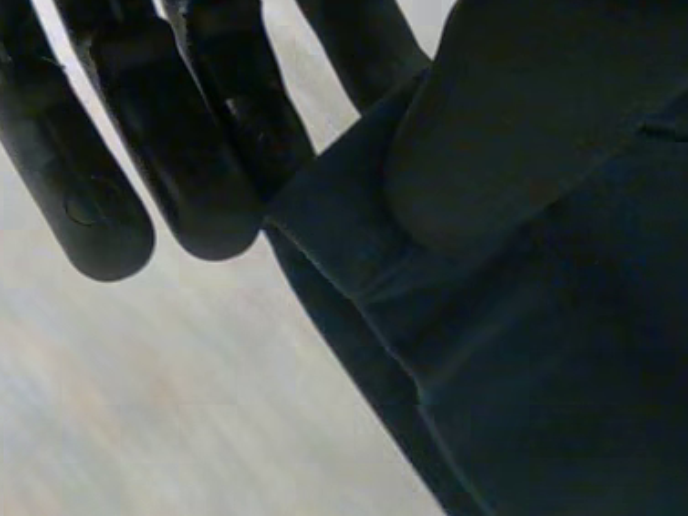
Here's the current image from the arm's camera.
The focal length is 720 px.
Prompt: If you measured straight from the spot at (210, 445) to the spot at (260, 436) with a ruler, what would you get in cm? Round it. Leave out the unit.
Response: 4

Prompt: Tell me if the spot at (210, 445) is beyond 90 centimeters from the camera. Reply YES or NO.
Response: NO

Prompt: So how far away from us is the spot at (66, 467) in this picture in cm? Round it. Leave out the unit.
Response: 55

Prompt: How far do you reckon the spot at (114, 323) is from the spot at (66, 467) in cm? Round it. Leave out the unit.
Response: 12

Prompt: How far back from the lens is the spot at (205, 307) in cm? Round it. Leave out the unit.
Response: 59

Prompt: Find the distance between the spot at (260, 436) and the camera. In cm, please. Round it. Leave out the unit.
Response: 56

Prompt: Estimate depth: the spot at (114, 323). In cm, please. Round it. Leave out the unit.
Response: 58

